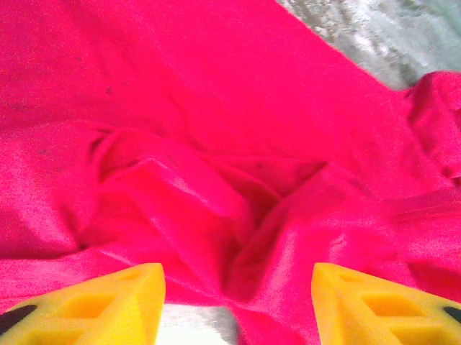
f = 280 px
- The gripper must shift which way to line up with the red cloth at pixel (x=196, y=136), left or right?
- Left
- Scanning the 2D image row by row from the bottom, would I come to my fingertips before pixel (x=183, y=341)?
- No
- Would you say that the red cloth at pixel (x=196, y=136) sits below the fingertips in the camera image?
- No
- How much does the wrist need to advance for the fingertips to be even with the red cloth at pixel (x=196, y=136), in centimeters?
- Around 12.6 centimeters
